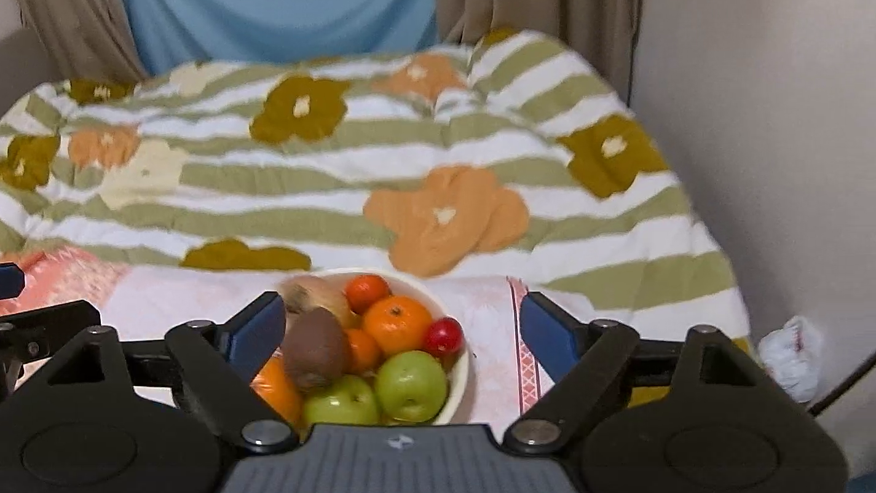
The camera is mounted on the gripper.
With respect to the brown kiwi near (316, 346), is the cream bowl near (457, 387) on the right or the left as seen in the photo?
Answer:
right
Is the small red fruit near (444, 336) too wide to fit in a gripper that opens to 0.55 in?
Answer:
yes
